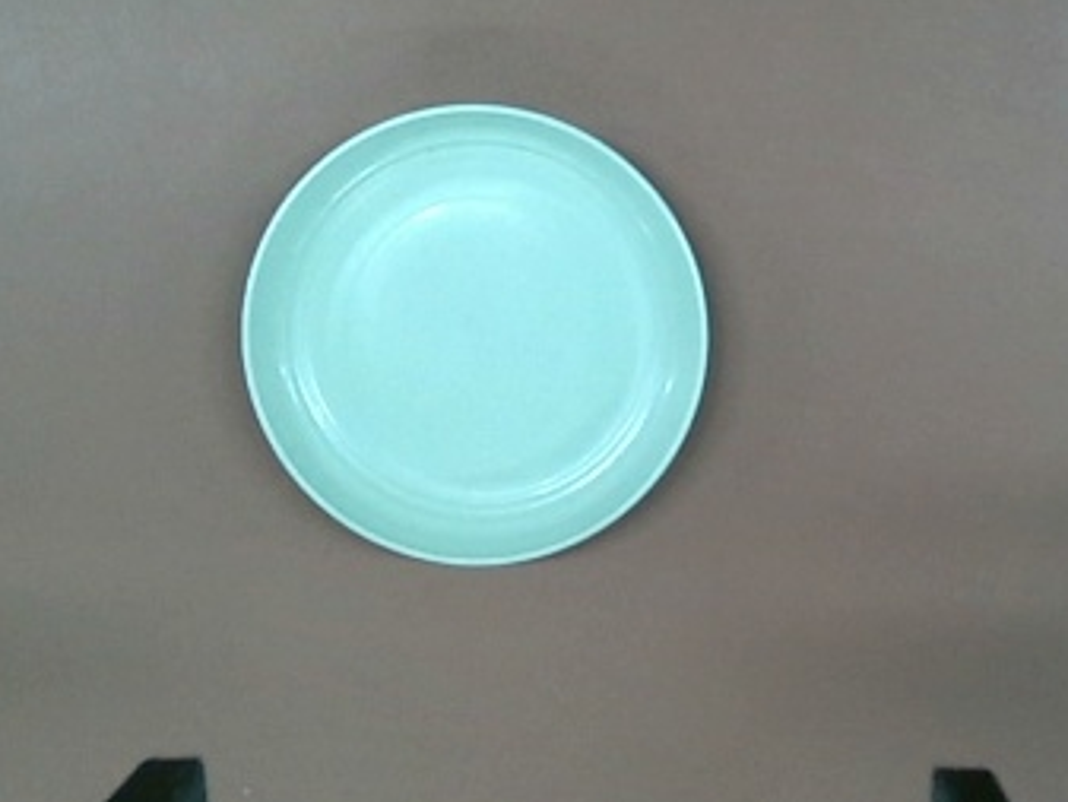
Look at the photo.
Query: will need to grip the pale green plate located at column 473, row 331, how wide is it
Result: The width of the pale green plate located at column 473, row 331 is 20.2cm.
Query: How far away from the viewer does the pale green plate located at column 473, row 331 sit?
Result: In this image, the depth of the pale green plate located at column 473, row 331 is roughly 54.5cm.
